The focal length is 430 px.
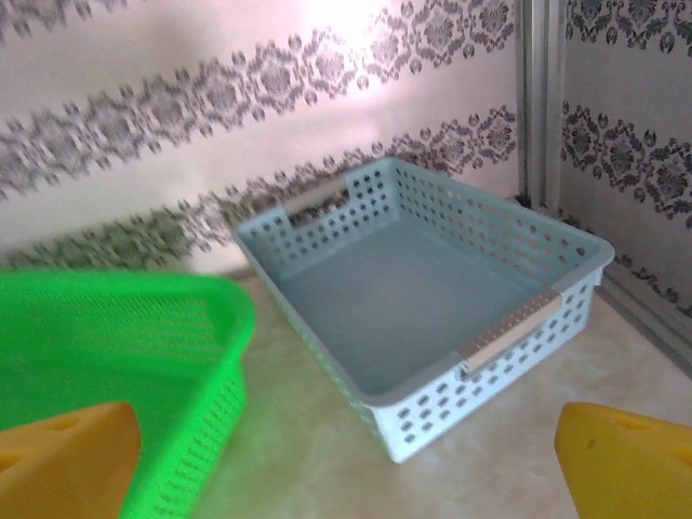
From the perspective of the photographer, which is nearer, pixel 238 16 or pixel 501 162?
pixel 238 16

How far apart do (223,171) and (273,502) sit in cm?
34.8

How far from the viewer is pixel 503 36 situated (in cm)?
45.7

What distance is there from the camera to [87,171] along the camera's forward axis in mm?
464

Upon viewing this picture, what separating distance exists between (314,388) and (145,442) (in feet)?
0.483

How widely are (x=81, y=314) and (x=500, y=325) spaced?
1.378 ft

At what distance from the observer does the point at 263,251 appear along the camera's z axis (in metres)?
0.475

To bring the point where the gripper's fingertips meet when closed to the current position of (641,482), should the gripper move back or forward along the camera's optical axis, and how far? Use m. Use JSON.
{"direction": "back", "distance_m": 0.025}

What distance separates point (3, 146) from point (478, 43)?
51.3 cm

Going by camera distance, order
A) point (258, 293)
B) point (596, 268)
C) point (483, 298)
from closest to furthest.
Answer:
point (596, 268) < point (483, 298) < point (258, 293)

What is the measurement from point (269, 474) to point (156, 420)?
12.7 centimetres

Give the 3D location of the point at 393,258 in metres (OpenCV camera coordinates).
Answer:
(0.052, -0.006, 0.477)

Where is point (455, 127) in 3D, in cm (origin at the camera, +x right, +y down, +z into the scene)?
(13.0, -16.3, 50.4)

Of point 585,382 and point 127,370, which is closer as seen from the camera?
point 585,382

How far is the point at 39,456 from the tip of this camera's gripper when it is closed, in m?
0.056

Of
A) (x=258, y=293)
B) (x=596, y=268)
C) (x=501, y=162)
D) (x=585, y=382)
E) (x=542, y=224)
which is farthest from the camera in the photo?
(x=501, y=162)

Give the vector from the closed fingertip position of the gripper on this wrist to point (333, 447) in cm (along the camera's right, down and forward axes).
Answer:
(-1.0, 10.0, 22.0)

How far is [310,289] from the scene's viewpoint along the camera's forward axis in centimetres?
47.0

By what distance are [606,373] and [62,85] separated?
1.795ft

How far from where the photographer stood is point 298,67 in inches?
17.46

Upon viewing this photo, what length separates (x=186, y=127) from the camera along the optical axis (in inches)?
17.99

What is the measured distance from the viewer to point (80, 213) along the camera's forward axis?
0.487 meters

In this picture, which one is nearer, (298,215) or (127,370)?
(127,370)

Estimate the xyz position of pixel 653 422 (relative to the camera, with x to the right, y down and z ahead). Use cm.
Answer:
(5.8, 3.0, 7.9)

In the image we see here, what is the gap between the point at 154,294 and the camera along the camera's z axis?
379mm

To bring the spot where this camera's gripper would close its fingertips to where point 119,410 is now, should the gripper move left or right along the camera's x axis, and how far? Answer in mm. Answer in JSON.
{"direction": "left", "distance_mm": 47}

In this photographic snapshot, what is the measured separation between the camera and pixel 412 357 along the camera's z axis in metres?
0.357
